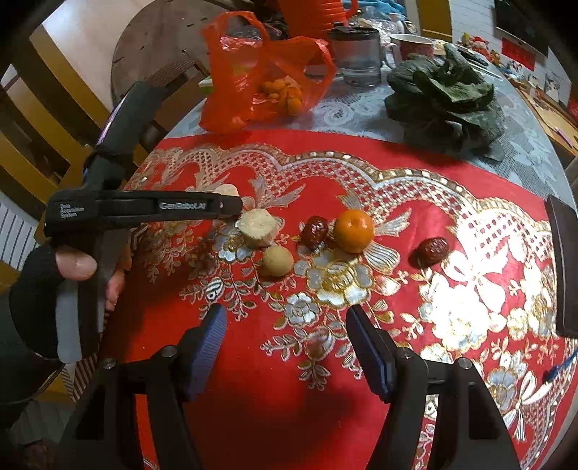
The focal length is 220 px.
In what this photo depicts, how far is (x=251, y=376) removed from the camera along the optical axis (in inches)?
6.05

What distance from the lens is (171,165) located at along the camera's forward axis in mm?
340

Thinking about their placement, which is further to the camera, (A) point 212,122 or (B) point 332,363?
(A) point 212,122

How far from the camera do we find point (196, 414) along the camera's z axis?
0.15 meters

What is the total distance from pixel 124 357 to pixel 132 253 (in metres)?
0.14

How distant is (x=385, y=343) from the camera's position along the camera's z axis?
0.08 metres

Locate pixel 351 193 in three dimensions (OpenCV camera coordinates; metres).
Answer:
(0.063, -0.052, 0.199)

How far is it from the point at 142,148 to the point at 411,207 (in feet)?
3.24

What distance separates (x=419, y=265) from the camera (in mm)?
151

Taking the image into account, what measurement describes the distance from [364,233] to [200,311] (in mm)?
160

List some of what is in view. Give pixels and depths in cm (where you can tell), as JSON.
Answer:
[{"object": "glass jar", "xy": [357, 54]}, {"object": "mandarin", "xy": [353, 230], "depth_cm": 15.5}, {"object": "pale ball", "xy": [277, 260], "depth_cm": 17.0}]

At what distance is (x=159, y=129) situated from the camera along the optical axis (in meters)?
0.67

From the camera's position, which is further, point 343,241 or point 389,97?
point 389,97

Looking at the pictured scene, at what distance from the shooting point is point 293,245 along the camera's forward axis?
19.4 centimetres

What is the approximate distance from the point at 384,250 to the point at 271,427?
0.551 ft

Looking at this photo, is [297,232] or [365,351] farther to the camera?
[297,232]

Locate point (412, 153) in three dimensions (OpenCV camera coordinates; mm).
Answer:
(140, -105, 198)

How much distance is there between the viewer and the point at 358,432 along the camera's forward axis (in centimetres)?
11.1
